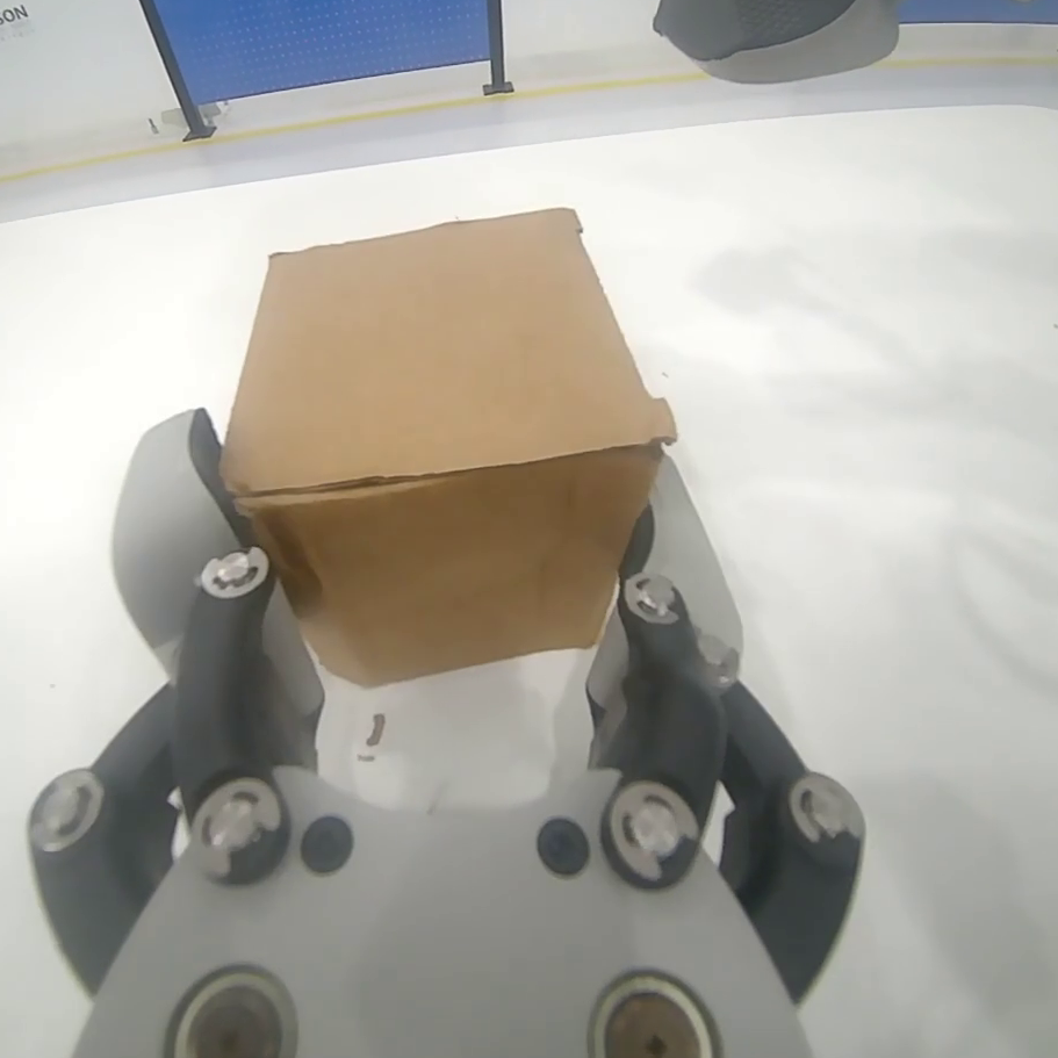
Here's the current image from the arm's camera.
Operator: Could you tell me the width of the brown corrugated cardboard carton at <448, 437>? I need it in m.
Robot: The real width of the brown corrugated cardboard carton at <448, 437> is roughly 0.075 m.
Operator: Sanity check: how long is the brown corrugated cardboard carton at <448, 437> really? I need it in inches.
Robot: The longest measurement of the brown corrugated cardboard carton at <448, 437> is around 4.3 in.
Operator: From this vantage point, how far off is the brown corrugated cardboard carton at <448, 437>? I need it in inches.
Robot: Relative to the camera, the brown corrugated cardboard carton at <448, 437> sits at a depth of 3.8 in.
